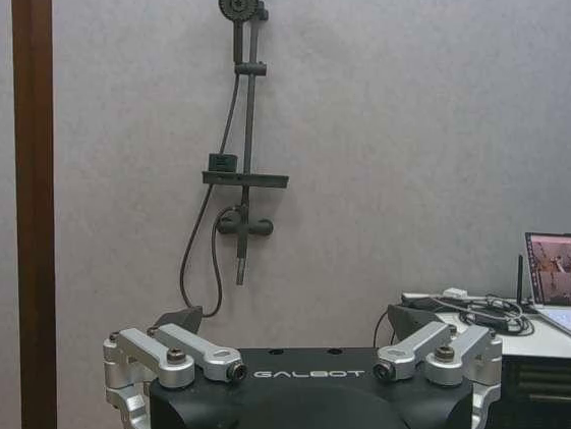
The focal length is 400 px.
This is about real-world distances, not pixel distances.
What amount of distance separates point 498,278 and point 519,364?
0.53 metres

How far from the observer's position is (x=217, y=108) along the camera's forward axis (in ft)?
4.43

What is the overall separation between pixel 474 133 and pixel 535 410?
0.89m

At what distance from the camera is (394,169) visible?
1.39m

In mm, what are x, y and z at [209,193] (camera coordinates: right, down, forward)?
(-260, -73, 1361)

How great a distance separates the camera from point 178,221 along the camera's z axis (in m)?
1.38

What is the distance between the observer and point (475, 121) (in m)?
1.39

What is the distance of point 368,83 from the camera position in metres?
1.36

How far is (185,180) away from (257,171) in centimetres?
24.6

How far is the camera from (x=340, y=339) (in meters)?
1.44

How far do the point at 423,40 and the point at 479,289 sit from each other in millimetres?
887

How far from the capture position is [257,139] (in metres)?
1.37

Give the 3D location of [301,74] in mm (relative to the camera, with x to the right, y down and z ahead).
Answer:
(54, -468, 1353)

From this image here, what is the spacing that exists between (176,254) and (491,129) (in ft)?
3.83

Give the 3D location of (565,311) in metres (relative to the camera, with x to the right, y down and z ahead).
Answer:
(0.812, 0.281, 1.167)

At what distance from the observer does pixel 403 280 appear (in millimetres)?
1425

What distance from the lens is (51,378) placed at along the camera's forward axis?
62.0 cm

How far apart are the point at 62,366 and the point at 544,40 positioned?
2017 mm
